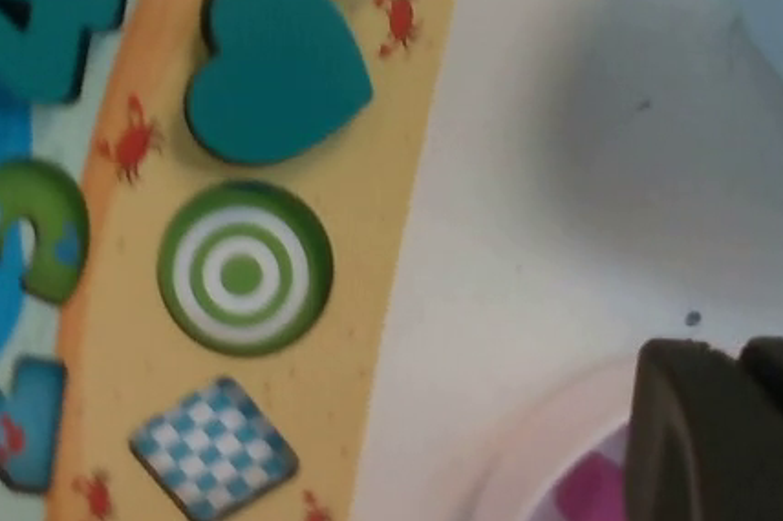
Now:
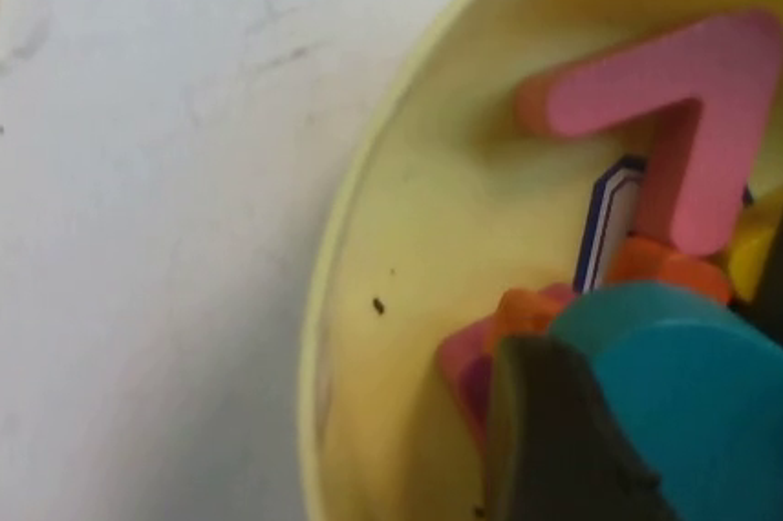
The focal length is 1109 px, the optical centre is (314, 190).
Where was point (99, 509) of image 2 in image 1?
out of view
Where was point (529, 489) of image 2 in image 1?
on the gripper
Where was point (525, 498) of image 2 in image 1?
on the gripper
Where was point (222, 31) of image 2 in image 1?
out of view
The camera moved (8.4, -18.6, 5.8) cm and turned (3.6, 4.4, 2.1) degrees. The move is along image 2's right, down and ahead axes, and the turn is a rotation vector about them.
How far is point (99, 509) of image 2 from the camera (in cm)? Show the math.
Same point in image 1: out of view, so can't triangulate
Depth ≈ 16.5 cm
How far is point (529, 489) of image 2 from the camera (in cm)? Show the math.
Same point in image 1: it moves with the camera, so can't triangulate
Depth ≈ 8.1 cm
